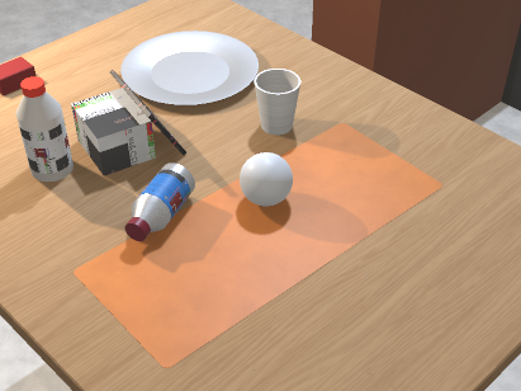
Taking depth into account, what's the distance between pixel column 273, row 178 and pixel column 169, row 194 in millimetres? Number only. 136
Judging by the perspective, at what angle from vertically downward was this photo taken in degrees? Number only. 49
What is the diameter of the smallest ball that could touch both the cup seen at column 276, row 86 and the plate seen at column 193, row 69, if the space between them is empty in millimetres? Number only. 64
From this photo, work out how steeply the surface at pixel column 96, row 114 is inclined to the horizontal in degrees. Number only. 0
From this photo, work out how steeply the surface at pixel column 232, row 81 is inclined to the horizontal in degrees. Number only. 15
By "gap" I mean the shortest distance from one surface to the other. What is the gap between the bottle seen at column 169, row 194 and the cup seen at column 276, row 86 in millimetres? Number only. 173
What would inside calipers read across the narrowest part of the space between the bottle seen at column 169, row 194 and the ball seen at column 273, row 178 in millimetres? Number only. 61
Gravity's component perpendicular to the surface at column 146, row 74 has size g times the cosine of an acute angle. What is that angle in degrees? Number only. 17
